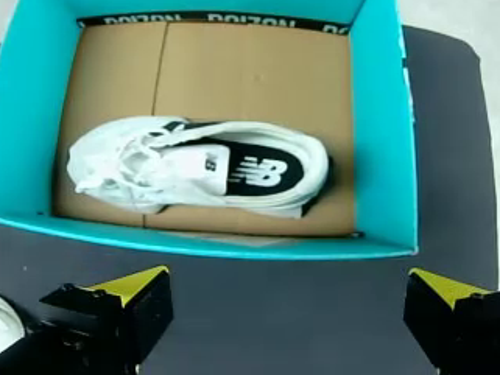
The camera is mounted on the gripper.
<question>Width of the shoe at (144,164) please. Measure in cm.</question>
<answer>7.8</answer>
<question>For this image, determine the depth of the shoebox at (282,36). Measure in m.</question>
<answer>0.418</answer>
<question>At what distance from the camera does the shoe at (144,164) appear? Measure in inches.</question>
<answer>11.7</answer>
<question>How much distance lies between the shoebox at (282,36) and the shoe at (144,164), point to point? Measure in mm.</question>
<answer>244</answer>
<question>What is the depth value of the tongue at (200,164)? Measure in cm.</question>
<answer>29.6</answer>
